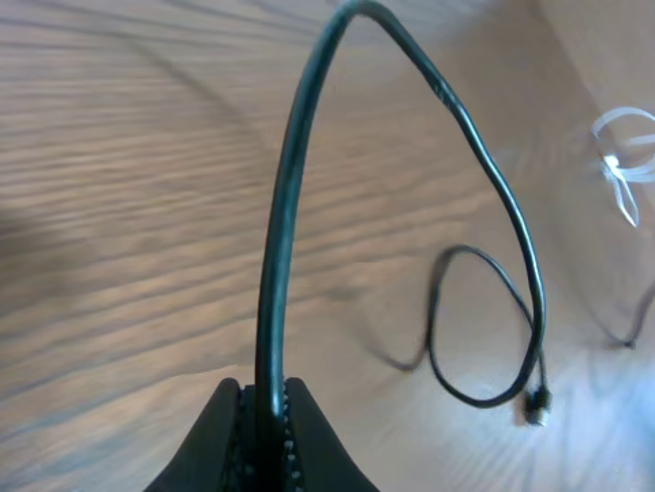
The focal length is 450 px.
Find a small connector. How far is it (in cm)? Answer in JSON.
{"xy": [536, 403], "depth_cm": 36.2}
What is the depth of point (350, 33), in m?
0.410
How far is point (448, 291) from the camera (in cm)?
35.7
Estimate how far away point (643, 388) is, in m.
0.517
